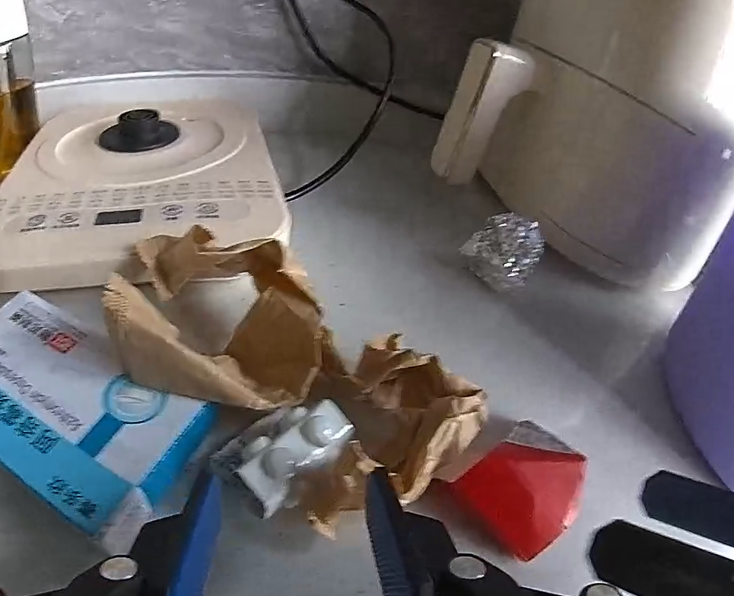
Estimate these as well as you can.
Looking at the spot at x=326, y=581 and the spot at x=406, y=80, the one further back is the spot at x=406, y=80.
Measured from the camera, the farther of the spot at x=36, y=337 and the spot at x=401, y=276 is the spot at x=401, y=276.
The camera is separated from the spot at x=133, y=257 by 19 centimeters.
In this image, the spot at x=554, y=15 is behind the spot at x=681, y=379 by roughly 4 centimeters.
